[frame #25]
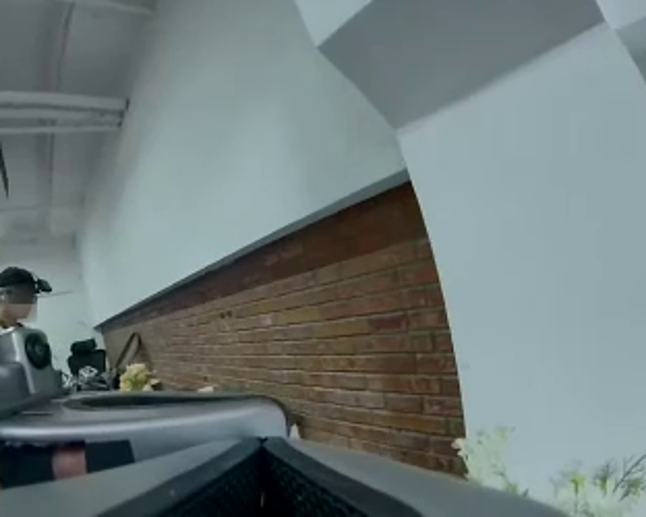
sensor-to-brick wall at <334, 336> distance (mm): 990
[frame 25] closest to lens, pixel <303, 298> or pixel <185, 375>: pixel <303, 298>
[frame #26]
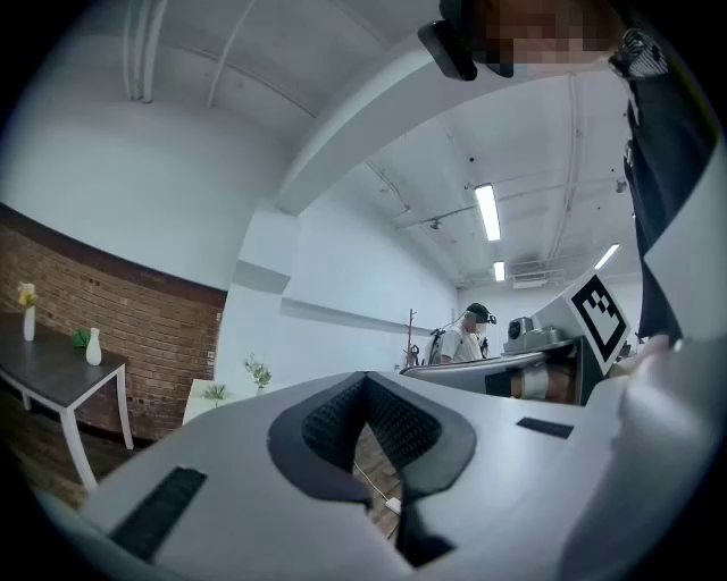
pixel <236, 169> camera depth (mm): 1104
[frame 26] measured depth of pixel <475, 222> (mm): 2707
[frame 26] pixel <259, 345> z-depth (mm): 1151
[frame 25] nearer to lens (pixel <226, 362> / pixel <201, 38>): pixel <201, 38>
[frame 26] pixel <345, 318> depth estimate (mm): 2039
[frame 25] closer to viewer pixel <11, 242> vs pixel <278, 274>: pixel <278, 274>
